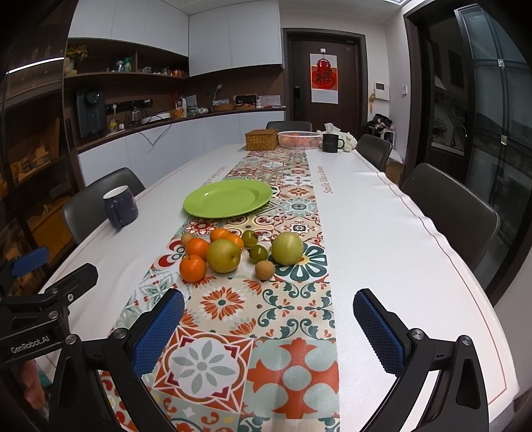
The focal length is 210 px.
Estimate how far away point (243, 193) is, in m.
0.532
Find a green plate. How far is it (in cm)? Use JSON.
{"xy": [228, 198], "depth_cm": 51.2}
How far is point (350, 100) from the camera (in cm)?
202.7
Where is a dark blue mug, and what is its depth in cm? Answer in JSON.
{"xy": [120, 204], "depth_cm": 40.7}
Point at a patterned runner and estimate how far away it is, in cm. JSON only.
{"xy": [248, 360], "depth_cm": 18.3}
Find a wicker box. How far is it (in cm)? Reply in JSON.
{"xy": [261, 138], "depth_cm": 101.8}
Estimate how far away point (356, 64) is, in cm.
172.0
